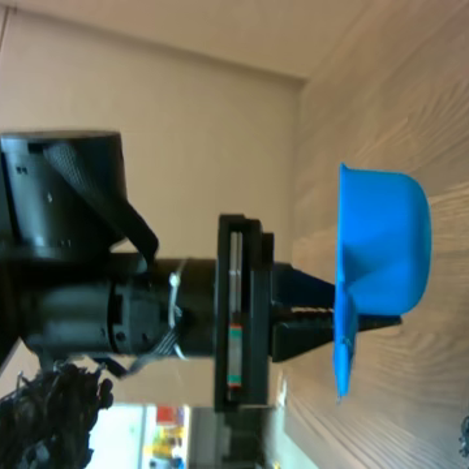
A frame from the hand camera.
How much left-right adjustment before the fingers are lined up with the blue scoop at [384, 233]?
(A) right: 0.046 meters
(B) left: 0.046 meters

A

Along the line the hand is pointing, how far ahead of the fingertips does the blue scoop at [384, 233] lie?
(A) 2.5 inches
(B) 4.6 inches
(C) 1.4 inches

B

